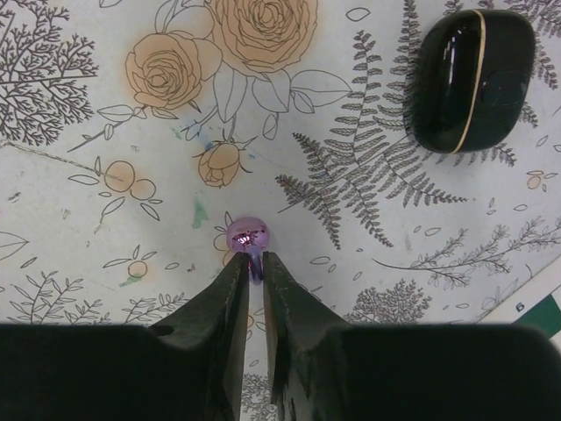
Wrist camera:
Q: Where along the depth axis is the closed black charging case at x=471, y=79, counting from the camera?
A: Along the camera's viewing axis, the closed black charging case at x=471, y=79 is 14.1 cm out.
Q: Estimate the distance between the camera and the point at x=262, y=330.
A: In camera coordinates, the point at x=262, y=330 has a depth of 19.1 cm.
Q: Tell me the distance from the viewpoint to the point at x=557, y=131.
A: Looking through the camera, the point at x=557, y=131 is about 19.2 cm away.
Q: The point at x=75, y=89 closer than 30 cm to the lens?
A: Yes.
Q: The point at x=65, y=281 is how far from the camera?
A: The camera is separated from the point at x=65, y=281 by 15.3 cm.
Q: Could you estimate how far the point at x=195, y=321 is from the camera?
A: From the viewpoint of this photo, the point at x=195, y=321 is 8.0 cm away.
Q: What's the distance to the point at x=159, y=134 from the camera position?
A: Seen from the camera, the point at x=159, y=134 lies at a depth of 14.2 cm.
